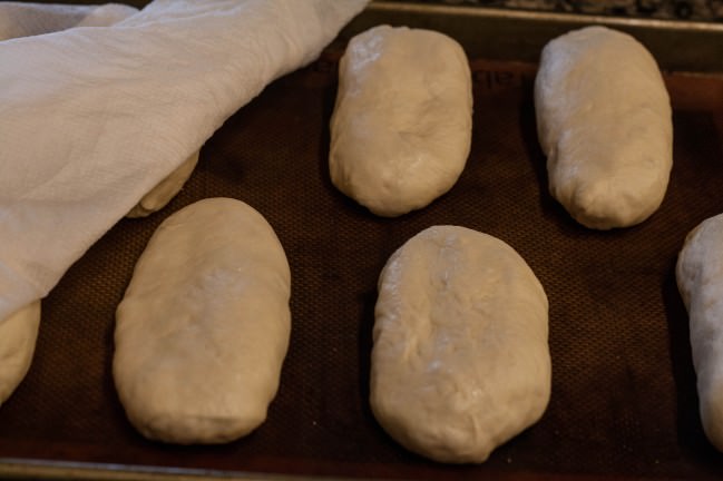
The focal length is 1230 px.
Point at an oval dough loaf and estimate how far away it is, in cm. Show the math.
Position in the image: (204, 325)
Edge pixels: (179, 441), (231, 200)
Size in the image = sqrt((231 - 179)**2 + (441 - 200)**2) = 247 px
True size ~ 12.0 cm
Distance = focal length * true size / size in the image = 1230 * 12.0 / 247 = 59.8 cm
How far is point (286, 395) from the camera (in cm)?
60.7
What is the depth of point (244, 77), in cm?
69.1
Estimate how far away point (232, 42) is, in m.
0.69
